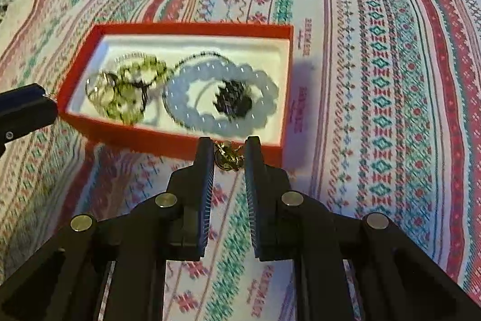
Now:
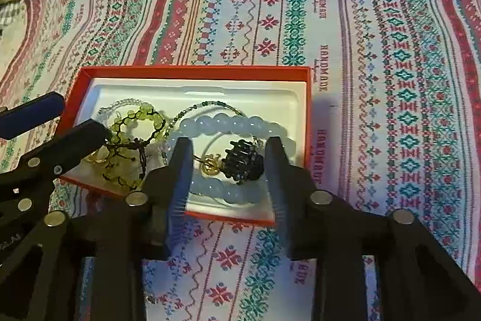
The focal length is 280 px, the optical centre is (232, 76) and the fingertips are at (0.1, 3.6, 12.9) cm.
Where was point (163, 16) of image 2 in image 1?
out of view
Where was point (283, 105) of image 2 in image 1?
[269, 58]
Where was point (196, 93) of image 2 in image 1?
[194, 48]
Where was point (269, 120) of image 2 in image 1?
[257, 68]
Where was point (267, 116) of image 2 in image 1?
[255, 65]
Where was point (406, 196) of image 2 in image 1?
[379, 148]
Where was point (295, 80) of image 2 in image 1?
[281, 38]
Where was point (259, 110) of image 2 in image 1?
[249, 60]
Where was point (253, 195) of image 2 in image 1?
[240, 127]
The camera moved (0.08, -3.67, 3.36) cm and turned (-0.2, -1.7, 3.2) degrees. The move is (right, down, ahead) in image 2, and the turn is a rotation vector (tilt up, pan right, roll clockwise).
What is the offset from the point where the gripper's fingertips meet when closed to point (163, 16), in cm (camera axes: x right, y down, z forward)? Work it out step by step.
Same point in image 1: out of view, so can't triangulate
Depth ≈ 29.4 cm
Right of the camera ≈ -7.5 cm
Down from the camera ≈ -6.5 cm
From the fingertips = (right, down, depth) − fingertips = (-7.5, -6.5, 29.4) − (0.1, 3.6, 12.9) = (-7.6, -10.1, 16.5) cm
Between the fingers? no
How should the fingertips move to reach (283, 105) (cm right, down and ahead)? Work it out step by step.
Same point in image 1: (269, 58)
Lens distortion: small
With the camera's turn undone = (269, 58) rotated by (0.2, 1.7, -3.2) degrees = (276, 55)
Shift in y = 55 − 105 = -50 px
Pixels from centre = 55 − 76 = -21 px
Depth = (focal length × move down − pixels from centre × move ahead) / shift = (280 × (-3.67) − (-21) × 3.36) / (-50) = (-1027.6 − (-70.56)) / (-50) = -957.04 / (-50) = 19.1 cm
Right of the camera ≈ 3.6 cm
Down from the camera ≈ 2.1 cm
From the fingertips = (right, down, depth) − fingertips = (3.6, 2.1, 19.1) − (0.1, 3.6, 12.9) = (3.5, -1.5, 6.2) cm
Between the fingers? no
